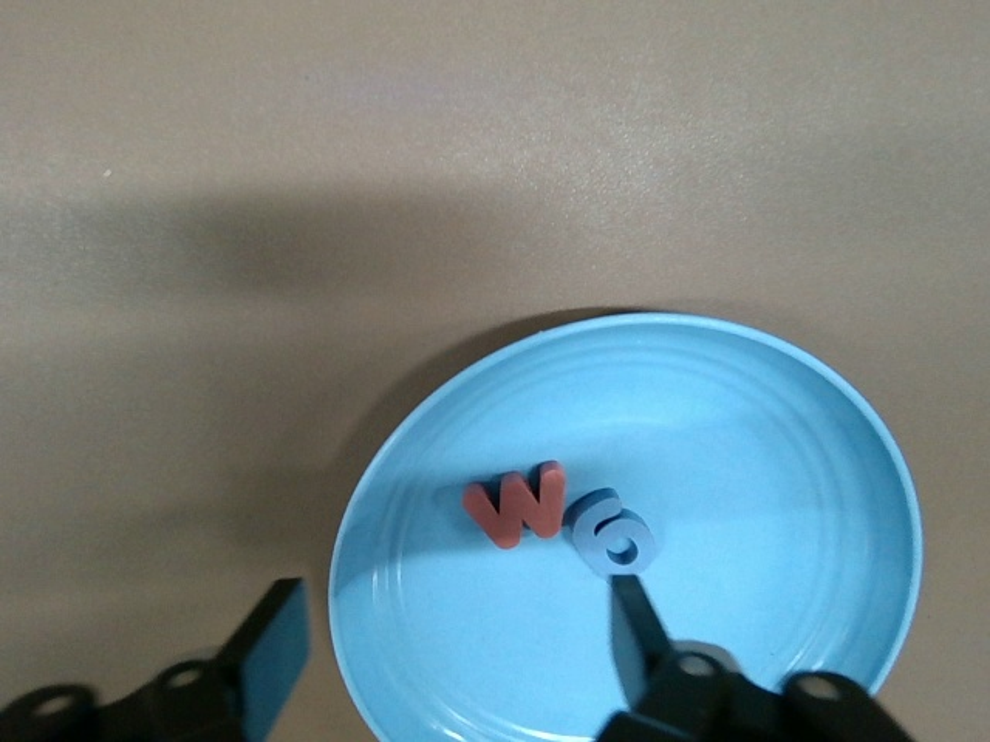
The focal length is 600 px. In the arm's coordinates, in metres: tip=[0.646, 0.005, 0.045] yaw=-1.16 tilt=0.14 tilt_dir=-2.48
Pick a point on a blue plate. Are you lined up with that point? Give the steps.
Blue plate: pixel (805, 449)
Going straight down, the gripper lands at: (461, 512)
Offset right in the image ≈ 0.119 m
Offset up in the image ≈ 0.021 m
Image right, in the arm's axes = (cos(yaw), sin(yaw)) = (cos(-1.16), sin(-1.16)) = (0.399, -0.917)
Image up, in the arm's axes = (-sin(yaw), cos(yaw)) = (0.917, 0.399)
Move = offset right × image right + offset up × image up = 0.119 × (0.399, -0.917) + 0.021 × (0.917, 0.399) = (0.067, -0.101) m
Target = tip + move = (0.646, 0.005) + (0.067, -0.101) = (0.713, -0.096) m
Length of the move = √(0.067² + (-0.101)²) = 0.121 m
Lined up (within 0.02 m)? 0.121 ≥ 0.02, so no
